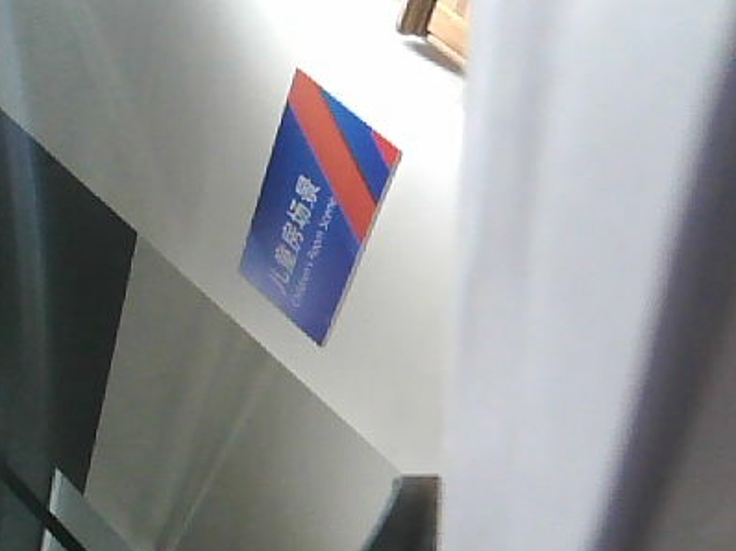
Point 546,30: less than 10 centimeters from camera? No
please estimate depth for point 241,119 Its depth is about 206.2 centimeters.
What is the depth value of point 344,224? Roughly 197.2 centimeters from the viewpoint.
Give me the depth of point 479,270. Roughly 17.1 centimeters from the viewpoint.
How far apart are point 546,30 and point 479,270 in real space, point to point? It's about 5.3 centimeters.
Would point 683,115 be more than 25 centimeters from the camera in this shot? No
